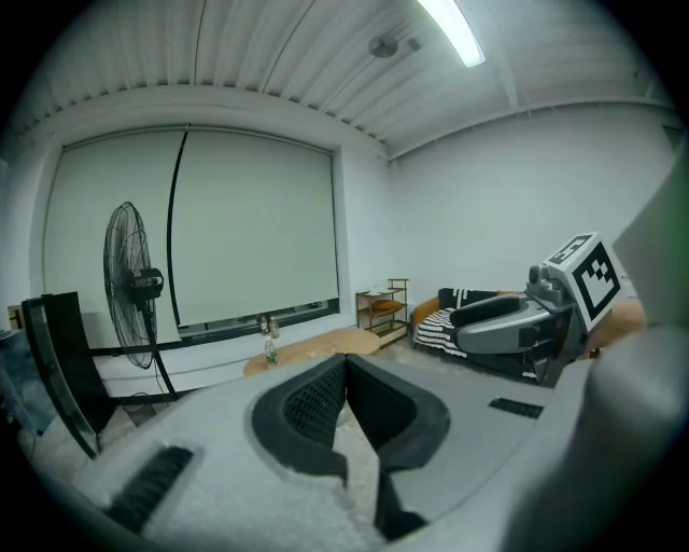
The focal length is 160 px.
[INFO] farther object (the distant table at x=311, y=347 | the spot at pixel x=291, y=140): The spot at pixel x=291, y=140
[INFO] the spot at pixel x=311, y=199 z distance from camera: 6.0 ft
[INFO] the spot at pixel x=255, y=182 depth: 4.7 ft
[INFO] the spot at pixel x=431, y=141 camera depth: 6.1 ft
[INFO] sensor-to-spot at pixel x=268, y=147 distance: 4.8 ft
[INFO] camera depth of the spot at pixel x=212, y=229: 4.0 ft
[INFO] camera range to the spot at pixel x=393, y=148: 7.2 ft
